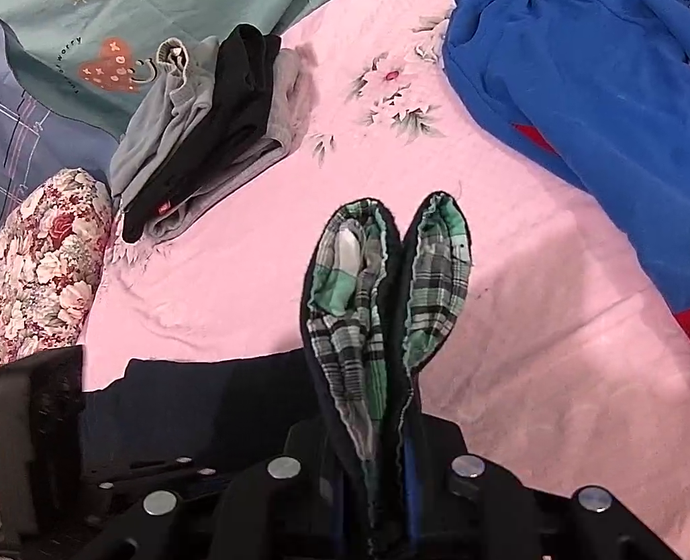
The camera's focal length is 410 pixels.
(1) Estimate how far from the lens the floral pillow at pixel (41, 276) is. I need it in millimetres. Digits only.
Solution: 651
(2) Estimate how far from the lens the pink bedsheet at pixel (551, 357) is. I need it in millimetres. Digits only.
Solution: 178
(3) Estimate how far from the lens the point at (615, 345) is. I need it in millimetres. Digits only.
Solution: 159
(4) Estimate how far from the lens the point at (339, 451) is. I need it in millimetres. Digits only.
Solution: 90
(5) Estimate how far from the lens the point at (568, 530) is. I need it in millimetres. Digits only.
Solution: 60
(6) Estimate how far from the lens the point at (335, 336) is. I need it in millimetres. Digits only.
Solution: 104
